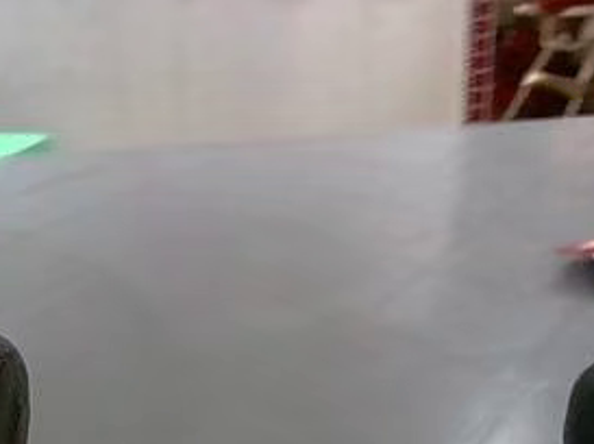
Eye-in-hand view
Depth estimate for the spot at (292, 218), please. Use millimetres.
787
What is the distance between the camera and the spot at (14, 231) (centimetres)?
75.7
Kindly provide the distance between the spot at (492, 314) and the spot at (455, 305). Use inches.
1.0
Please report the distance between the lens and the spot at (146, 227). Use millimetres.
774
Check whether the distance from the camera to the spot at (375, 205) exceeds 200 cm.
no
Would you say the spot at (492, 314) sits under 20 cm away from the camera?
no
